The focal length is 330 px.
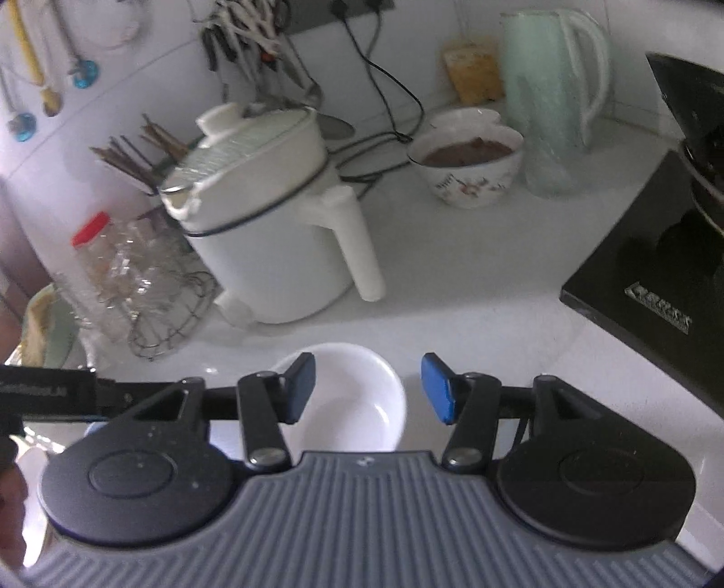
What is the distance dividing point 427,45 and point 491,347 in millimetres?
733

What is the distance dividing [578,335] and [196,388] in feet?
0.902

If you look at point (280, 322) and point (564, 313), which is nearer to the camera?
point (564, 313)

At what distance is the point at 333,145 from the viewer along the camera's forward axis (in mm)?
644

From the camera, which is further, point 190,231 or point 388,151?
point 388,151

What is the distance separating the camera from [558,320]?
254mm

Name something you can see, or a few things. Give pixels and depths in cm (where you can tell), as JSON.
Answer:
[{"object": "mint kettle", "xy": [552, 91], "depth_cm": 29.5}, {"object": "black stove", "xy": [656, 281]}, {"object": "small white bowl", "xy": [358, 403], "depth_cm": 25.6}]

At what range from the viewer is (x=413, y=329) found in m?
0.297

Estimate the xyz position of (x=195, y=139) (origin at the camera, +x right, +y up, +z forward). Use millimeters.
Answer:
(-304, 244, 500)

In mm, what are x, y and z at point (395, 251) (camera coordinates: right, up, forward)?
(34, 29, 388)

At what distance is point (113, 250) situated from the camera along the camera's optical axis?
416mm

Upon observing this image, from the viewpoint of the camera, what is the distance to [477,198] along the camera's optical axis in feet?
1.230

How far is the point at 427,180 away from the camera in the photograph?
384mm

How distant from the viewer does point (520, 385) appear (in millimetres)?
225

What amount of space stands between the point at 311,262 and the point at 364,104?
0.501m

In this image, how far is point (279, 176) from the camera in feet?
0.834

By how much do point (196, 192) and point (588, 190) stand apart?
458mm

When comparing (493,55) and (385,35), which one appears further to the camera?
(493,55)
